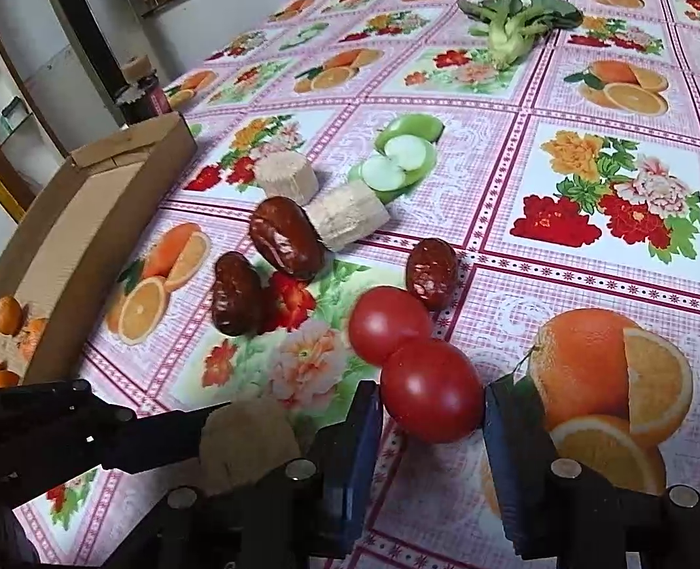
From where this photo was taken, how far away is pixel (x=188, y=120)? Give it in millimetres. Answer in JSON.
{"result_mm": 388}
From where this photo was taken, how far away is pixel (x=359, y=564)? Give it in millimetres. Answer in JSON.
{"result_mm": 113}
From where this photo was taken, how far away is pixel (x=381, y=142)? Give it in millimetres. Answer in JSON.
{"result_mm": 240}
From where this photo was taken, how far away is pixel (x=392, y=66)? Give it in millimetres. Answer in JSON.
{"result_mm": 308}
From where this photo was taken, how far away is pixel (x=148, y=488)? Give it in millimetres. Answer in JSON.
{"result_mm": 154}
From where this photo was taken, how far away is pixel (x=366, y=44)? Give it in millimetres. Answer in JSON.
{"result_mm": 360}
please estimate depth for pixel (x=262, y=285)
Give it in millimetres. Answer in JSON.
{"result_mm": 201}
